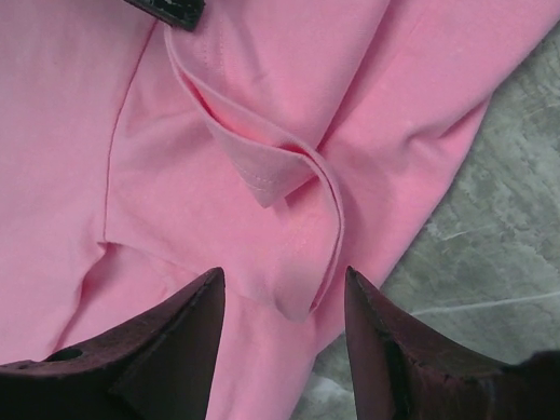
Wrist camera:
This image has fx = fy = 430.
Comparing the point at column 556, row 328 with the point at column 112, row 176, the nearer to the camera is the point at column 556, row 328.
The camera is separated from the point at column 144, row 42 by nineteen centimetres.
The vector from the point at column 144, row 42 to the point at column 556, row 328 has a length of twenty-two centimetres.
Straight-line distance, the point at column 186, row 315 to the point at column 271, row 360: ten centimetres.
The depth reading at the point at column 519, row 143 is seventeen centimetres.
